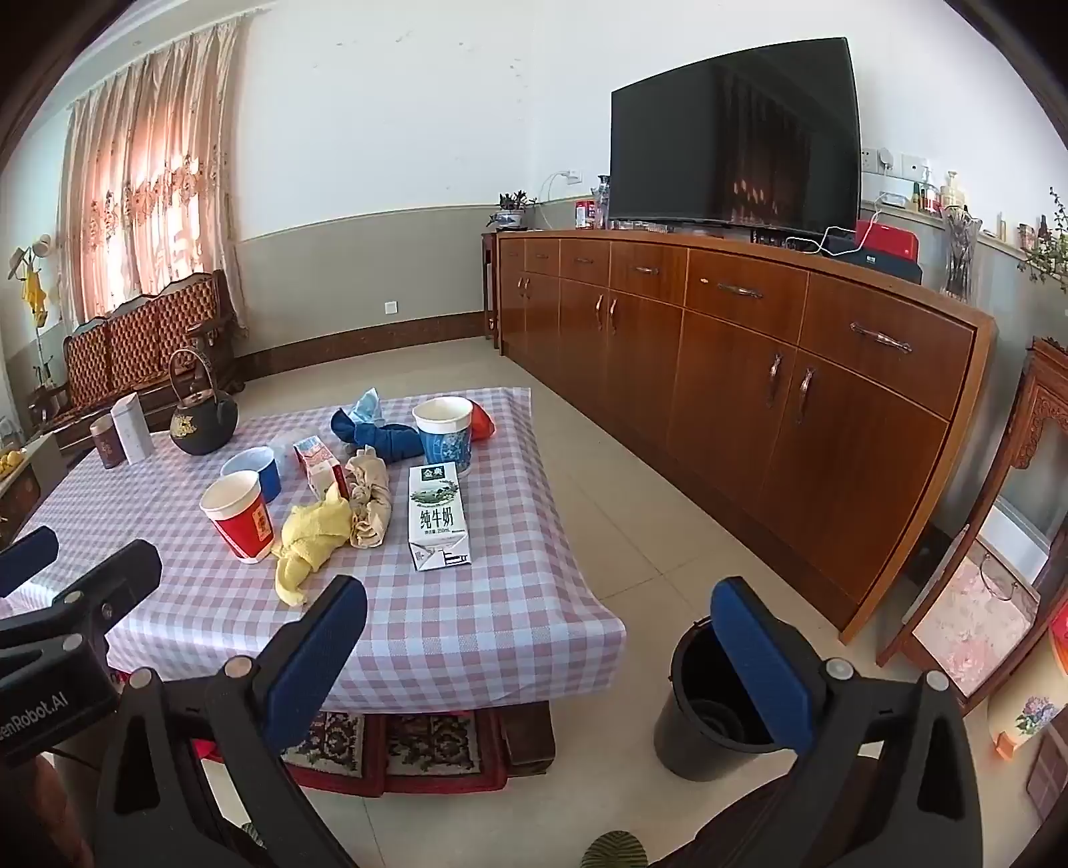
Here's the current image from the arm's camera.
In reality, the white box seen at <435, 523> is 5.2 cm wide.
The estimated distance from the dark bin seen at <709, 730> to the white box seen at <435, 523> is 40.9 cm.
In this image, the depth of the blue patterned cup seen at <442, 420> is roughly 49.2 cm.
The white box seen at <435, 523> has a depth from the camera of 35.8 cm.
